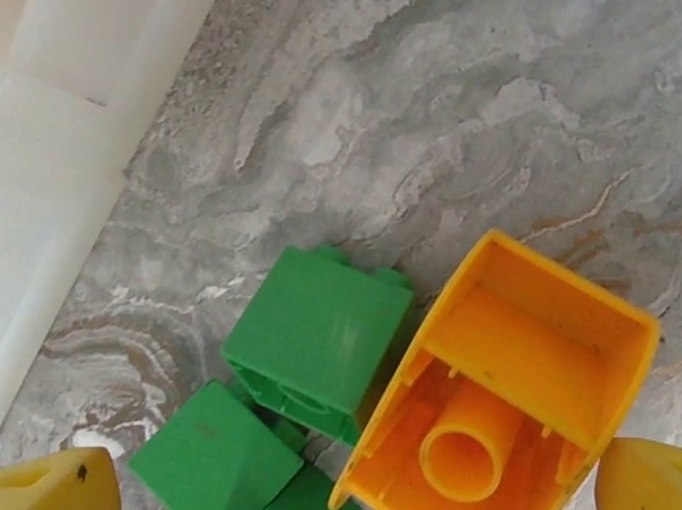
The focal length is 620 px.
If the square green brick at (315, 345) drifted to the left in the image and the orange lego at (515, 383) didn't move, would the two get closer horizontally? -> no
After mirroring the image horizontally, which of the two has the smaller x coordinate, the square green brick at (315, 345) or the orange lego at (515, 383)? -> the orange lego
